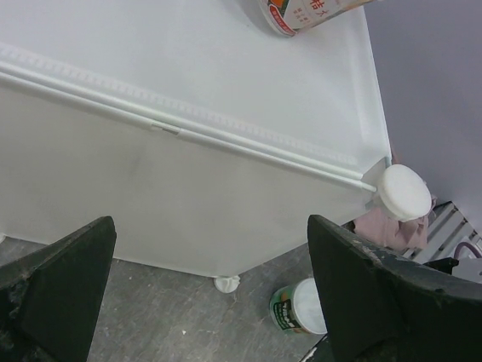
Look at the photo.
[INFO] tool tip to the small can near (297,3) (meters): 0.157
